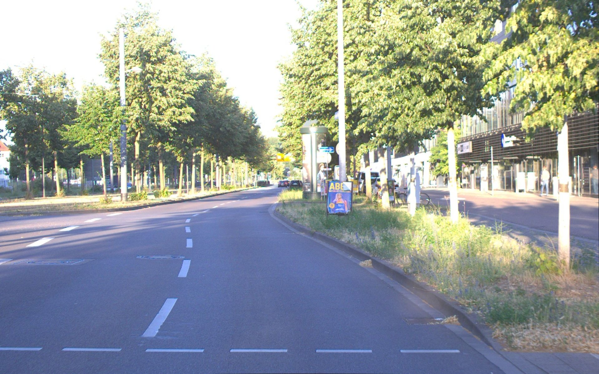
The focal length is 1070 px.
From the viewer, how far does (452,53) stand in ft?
64.7

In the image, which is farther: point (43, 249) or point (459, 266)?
point (43, 249)

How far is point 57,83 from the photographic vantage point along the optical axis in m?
79.4

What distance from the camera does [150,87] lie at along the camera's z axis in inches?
2257

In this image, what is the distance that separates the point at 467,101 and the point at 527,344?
12.4 metres

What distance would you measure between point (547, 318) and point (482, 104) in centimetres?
1132

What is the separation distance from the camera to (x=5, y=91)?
69.7m

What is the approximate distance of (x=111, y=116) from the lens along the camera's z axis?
48.7 metres

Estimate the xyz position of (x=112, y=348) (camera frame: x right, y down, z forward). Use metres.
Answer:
(-1.60, 1.41, 9.20)

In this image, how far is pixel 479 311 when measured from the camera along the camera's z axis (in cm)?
1072

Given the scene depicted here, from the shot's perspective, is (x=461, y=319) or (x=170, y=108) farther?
(x=170, y=108)

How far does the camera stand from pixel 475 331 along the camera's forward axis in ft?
33.2

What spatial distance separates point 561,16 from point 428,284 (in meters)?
3.82

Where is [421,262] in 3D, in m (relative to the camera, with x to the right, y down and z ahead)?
(1.74, 1.10, 14.99)

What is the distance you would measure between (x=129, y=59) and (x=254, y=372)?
51.2 m

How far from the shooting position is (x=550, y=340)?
913 cm

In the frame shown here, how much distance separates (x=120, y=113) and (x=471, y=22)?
31.0m

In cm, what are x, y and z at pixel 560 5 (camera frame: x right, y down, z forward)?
(287, -193, 1169)

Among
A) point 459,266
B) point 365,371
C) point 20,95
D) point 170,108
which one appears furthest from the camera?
point 20,95

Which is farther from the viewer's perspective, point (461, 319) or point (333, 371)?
point (461, 319)

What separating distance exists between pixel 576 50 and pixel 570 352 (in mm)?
3812

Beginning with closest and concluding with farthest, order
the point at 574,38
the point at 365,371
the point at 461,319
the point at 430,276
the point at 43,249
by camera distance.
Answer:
the point at 365,371
the point at 461,319
the point at 574,38
the point at 430,276
the point at 43,249

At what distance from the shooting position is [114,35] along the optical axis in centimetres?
5821
